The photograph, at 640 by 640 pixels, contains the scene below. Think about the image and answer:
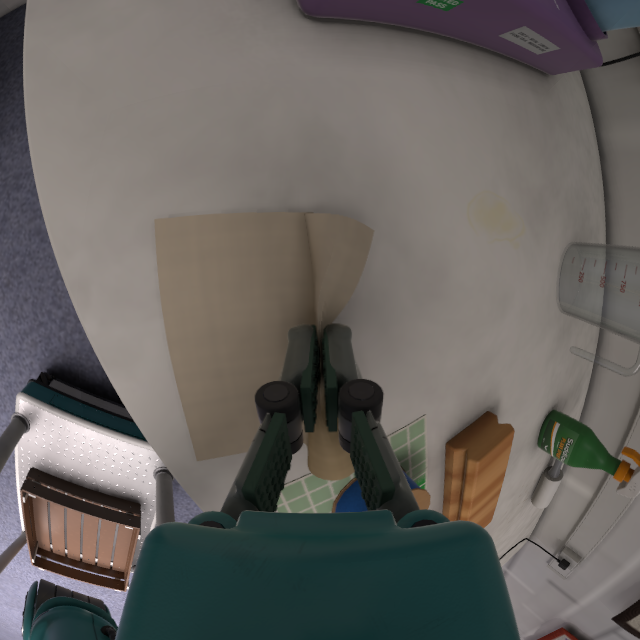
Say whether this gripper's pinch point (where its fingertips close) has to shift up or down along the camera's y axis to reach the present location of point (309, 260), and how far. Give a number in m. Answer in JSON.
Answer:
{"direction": "up", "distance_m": 0.051}

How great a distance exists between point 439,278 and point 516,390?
0.723 feet

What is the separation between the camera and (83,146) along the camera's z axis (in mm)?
108

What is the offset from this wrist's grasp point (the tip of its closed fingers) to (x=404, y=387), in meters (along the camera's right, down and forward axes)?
(0.066, 0.034, 0.099)

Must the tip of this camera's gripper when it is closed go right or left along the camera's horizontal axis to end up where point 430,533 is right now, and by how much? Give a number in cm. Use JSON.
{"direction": "right", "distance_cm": 2.0}

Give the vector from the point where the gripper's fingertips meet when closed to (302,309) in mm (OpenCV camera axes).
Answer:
(-10, -25, 40)

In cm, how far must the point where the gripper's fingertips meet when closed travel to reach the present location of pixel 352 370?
2.6

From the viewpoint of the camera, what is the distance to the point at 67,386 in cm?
79.7

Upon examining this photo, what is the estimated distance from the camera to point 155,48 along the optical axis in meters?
0.106

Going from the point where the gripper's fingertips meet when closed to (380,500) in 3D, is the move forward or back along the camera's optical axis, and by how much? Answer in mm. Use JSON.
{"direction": "back", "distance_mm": 66}

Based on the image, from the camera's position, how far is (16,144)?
0.565 meters

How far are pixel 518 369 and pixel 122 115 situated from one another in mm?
426

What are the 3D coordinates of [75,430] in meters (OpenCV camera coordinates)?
(-0.744, 0.336, 0.694)

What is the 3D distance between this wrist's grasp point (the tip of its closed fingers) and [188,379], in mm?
81

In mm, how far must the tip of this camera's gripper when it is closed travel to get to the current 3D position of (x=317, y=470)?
74

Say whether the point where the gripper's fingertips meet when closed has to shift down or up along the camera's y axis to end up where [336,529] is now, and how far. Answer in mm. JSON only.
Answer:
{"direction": "down", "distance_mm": 22}

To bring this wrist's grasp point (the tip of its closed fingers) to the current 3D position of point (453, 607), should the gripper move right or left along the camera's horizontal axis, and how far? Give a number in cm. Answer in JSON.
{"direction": "right", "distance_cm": 2.1}

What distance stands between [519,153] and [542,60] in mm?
130

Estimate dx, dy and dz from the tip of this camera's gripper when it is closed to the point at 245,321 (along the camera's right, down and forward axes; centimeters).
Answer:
(-4.2, -1.8, 3.4)

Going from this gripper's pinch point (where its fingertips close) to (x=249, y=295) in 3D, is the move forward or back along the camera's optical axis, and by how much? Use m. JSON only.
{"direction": "forward", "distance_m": 0.031}
